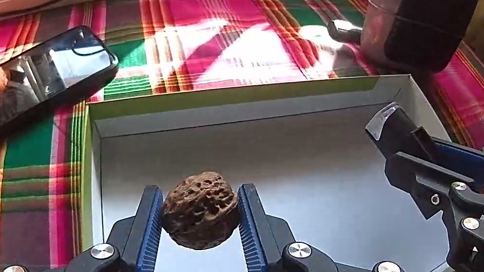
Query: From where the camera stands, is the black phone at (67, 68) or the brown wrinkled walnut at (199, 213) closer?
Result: The brown wrinkled walnut is closer to the camera.
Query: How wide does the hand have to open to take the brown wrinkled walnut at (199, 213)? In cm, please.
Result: roughly 2.8 cm
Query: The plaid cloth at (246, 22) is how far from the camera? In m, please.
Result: Its depth is about 0.281 m.
